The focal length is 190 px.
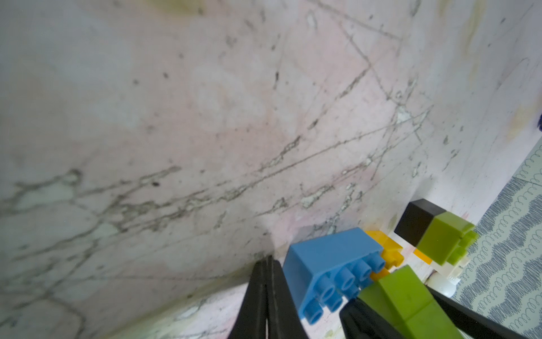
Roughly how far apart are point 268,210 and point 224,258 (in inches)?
1.04

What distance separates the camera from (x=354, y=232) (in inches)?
4.87

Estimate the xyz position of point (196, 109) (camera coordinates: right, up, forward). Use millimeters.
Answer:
(-19, 14, 52)

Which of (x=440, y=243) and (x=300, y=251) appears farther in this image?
(x=440, y=243)

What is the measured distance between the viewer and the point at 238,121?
2.34 inches

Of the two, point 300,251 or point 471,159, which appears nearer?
point 300,251

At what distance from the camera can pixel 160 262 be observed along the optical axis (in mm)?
65

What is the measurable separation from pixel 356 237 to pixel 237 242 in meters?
0.08

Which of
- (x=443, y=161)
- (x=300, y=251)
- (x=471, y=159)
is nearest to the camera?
(x=300, y=251)

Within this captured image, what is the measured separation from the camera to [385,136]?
105mm

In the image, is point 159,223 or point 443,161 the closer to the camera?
point 159,223

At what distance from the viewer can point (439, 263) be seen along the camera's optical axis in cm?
14.9

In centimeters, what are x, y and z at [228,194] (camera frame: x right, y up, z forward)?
(-1.4, -1.0, 6.8)

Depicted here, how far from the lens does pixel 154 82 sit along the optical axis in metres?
0.04

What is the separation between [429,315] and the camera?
103mm

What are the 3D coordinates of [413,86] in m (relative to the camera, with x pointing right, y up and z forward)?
(0.078, 0.039, 0.100)

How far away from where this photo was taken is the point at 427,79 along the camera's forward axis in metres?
0.10

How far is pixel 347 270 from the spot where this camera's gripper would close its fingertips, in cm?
4.2

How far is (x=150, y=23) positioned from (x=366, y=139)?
9.6 centimetres

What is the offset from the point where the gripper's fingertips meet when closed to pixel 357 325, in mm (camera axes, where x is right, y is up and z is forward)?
(47, -28, 4)

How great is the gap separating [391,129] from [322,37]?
0.230 feet

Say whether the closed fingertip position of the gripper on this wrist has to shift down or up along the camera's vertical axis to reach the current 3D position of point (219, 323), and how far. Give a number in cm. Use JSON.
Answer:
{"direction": "down", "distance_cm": 2.5}

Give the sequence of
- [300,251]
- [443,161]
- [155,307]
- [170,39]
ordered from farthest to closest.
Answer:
[443,161]
[300,251]
[155,307]
[170,39]

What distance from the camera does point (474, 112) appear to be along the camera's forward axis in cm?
15.9

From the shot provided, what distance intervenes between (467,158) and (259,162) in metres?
0.26

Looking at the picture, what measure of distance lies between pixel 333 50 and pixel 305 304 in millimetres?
105

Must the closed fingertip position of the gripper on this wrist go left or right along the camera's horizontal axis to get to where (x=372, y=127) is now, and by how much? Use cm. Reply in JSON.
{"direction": "right", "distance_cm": 5.3}
